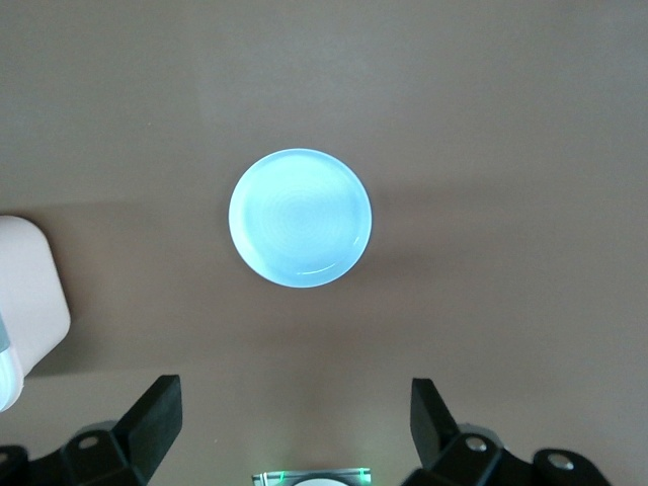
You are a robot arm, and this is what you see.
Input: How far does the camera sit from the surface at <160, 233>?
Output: 53 centimeters, roughly.
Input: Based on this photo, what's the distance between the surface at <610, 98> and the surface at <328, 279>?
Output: Looks like 41 centimeters.
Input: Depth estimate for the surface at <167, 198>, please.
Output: Estimated at 52 centimeters.
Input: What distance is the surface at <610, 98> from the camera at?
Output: Looks like 47 centimeters.
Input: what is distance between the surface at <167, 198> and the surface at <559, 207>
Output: Best guess: 52 centimeters.
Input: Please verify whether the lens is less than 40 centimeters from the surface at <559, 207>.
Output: no
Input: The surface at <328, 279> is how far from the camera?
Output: I'd say 53 centimeters.
